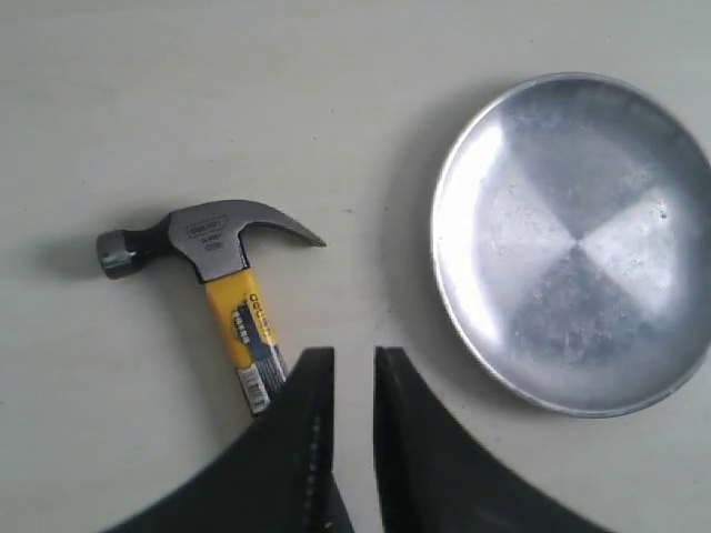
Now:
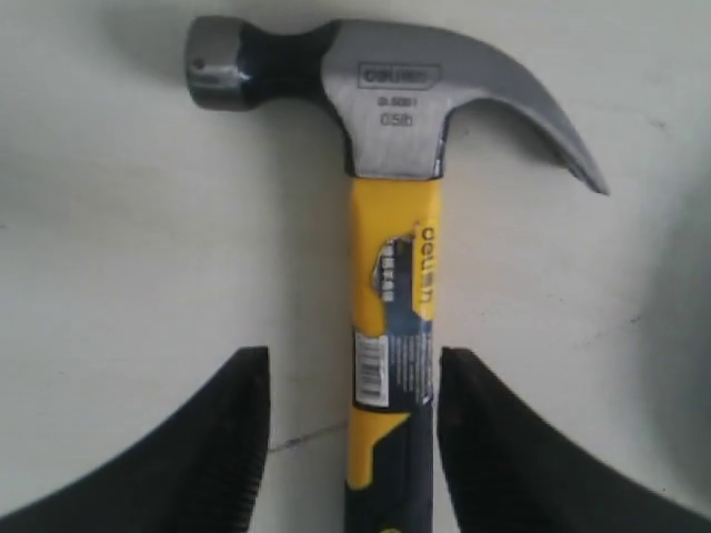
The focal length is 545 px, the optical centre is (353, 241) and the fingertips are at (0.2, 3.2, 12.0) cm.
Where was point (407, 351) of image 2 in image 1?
[269, 368]
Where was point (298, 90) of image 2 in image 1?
[160, 252]
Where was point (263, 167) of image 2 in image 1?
[155, 303]
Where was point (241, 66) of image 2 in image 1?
[128, 248]
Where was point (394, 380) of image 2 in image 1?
[269, 389]
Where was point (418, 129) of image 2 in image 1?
[226, 247]
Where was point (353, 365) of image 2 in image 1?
[243, 391]
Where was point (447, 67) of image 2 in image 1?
[228, 215]
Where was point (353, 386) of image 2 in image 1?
[248, 404]
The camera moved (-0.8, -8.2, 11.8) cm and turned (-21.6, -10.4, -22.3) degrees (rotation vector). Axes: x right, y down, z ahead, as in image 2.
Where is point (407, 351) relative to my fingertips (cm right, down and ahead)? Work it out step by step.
Match in image 1: (269, 368)
Lens distortion: small
Without the rotation = (269, 368) rotated by (21.6, 10.4, 22.3) degrees = (366, 143)
Disparity in y = 143 - 351 = -208 px
Pixels from centre = 143 - 241 = -98 px
Depth = (focal length * move down - pixels from centre * move ahead) / disparity = (545 * (-8.2) - (-98) * 11.8) / (-208) = (-4469 - (-1156.4)) / (-208) = -3312.6 / (-208) = 15.9 cm
Right of the camera = (x - centre x) * depth / focal length = (407 - 353) * 15.9 / 545 = 1.6 cm
Down from the camera = (y - centre y) * depth / focal length = (351 - 241) * 15.9 / 545 = 3.2 cm
From the fingertips = (right, down, depth) - fingertips = (1.6, 3.2, 15.9) - (0.2, 3.2, 12.0) = (1.4, 0.0, 3.9) cm
Between the fingers? no
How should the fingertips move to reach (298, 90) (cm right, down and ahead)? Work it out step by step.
Match in image 1: (160, 252)
Lens distortion: small
Without the rotation = (160, 252) rotated by (21.6, 10.4, 22.3) degrees = (304, -13)
Disparity in y = -13 - 90 = -103 px
Pixels from centre = -13 - 241 = -254 px
Depth = (focal length * move down - pixels from centre * move ahead) / disparity = (545 * (-8.2) - (-254) * 11.8) / (-103) = (-4469 - (-2997.2)) / (-103) = -1471.8 / (-103) = 14.3 cm
Right of the camera = (x - centre x) * depth / focal length = (298 - 353) * 14.3 / 545 = -1.4 cm
Down from the camera = (y - centre y) * depth / focal length = (90 - 241) * 14.3 / 545 = -4.0 cm
From the fingertips = (right, down, depth) - fingertips = (-1.4, -4.0, 14.3) - (0.2, 3.2, 12.0) = (-1.6, -7.2, 2.3) cm
Between the fingers? no
